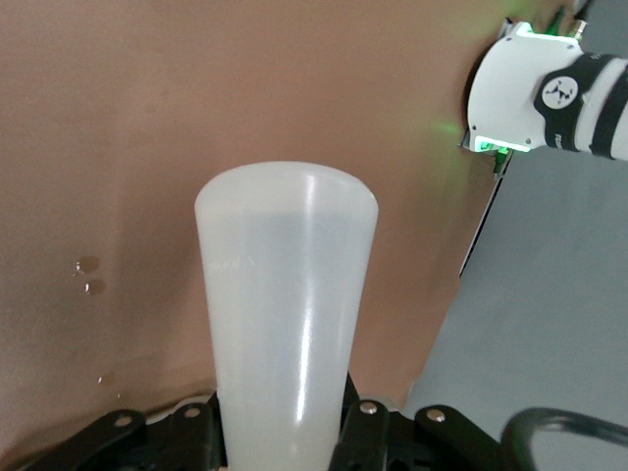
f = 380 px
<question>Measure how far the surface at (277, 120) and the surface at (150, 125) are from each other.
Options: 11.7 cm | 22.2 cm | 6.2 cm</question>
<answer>11.7 cm</answer>
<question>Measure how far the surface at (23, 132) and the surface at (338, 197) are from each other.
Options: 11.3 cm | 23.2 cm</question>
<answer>23.2 cm</answer>
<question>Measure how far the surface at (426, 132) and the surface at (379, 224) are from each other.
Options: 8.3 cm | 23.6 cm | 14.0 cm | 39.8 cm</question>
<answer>14.0 cm</answer>
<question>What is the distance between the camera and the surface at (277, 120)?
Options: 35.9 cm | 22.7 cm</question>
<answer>35.9 cm</answer>
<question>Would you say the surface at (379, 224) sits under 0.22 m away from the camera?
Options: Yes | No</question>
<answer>No</answer>
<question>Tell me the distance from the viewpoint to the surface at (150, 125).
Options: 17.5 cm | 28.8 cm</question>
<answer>28.8 cm</answer>
